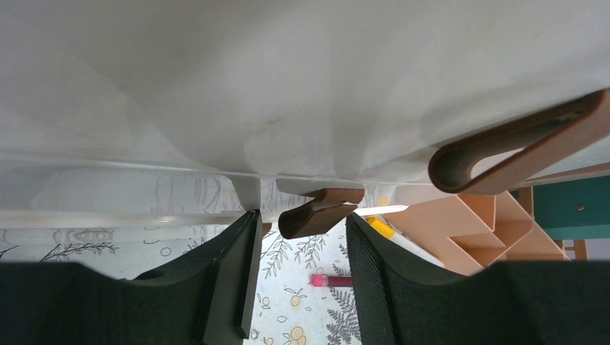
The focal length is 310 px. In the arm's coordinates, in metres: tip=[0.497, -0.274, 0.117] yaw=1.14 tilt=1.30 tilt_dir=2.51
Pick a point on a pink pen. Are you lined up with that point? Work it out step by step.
Pink pen: pixel (323, 280)
Where the gripper would land if lowered straight down: (301, 214)
Error right in the picture ≈ 0.089 m
Error up in the picture ≈ -0.026 m
Picture right, in the arm's axes = (cos(yaw), sin(yaw)) = (cos(1.14), sin(1.14)) = (0.418, 0.909)
Picture up, in the arm's axes = (-sin(yaw), cos(yaw)) = (-0.909, 0.418)
Move = error right * picture right + error up * picture up = 0.089 * (0.418, 0.909) + (-0.026) * (-0.909, 0.418) = (0.061, 0.070) m
Target = tip + move = (0.497, -0.274) + (0.061, 0.070) = (0.558, -0.204) m
Distance to move = sqrt(0.061^2 + 0.070^2) = 0.093 m
Lined up (within 0.02 m)? 0.093 >= 0.02, so no
